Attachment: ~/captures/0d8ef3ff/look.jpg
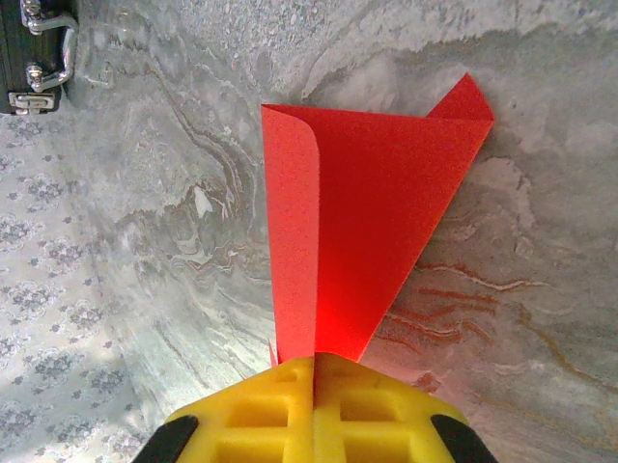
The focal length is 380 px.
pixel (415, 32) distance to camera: 9.0 centimeters
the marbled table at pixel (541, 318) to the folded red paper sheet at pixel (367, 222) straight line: 4.5 centimeters
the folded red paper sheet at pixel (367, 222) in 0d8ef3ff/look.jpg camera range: 9.4 centimeters
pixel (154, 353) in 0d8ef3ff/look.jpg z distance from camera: 42.6 centimeters
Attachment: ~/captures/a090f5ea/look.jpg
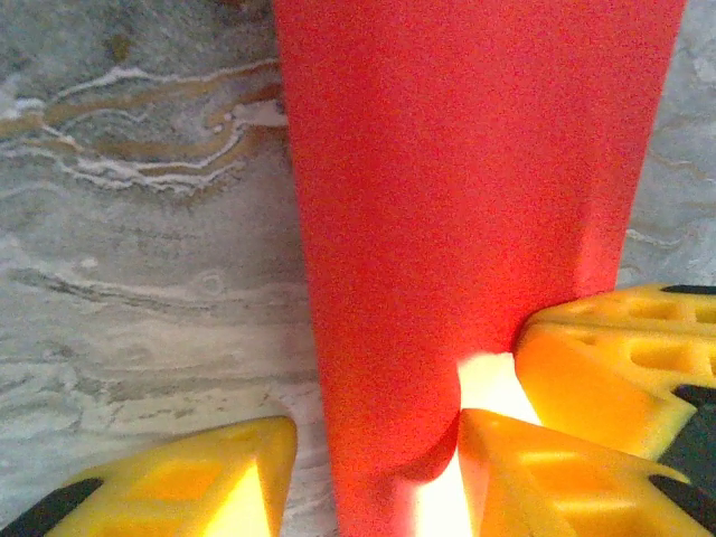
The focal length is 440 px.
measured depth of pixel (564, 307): 10.9 centimeters
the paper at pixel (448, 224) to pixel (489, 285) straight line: 2.1 centimeters
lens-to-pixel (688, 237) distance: 13.0 centimeters
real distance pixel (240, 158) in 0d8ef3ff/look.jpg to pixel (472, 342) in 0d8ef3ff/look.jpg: 11.9 centimeters
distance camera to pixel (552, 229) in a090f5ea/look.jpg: 9.8 centimeters
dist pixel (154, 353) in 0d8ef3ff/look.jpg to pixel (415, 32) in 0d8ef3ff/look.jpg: 43.4 centimeters
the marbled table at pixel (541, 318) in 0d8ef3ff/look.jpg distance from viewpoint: 8.5 centimeters
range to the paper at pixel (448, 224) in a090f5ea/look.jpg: 8.2 centimeters
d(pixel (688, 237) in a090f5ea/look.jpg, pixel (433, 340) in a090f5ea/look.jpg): 9.4 centimeters
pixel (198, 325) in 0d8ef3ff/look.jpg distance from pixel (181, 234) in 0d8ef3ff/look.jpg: 7.1 centimeters
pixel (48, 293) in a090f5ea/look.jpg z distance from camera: 6.0 centimeters
